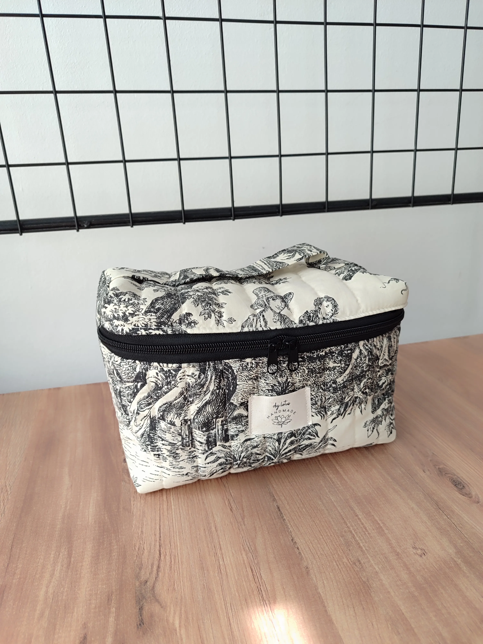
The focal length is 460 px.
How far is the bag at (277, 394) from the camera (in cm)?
39.9
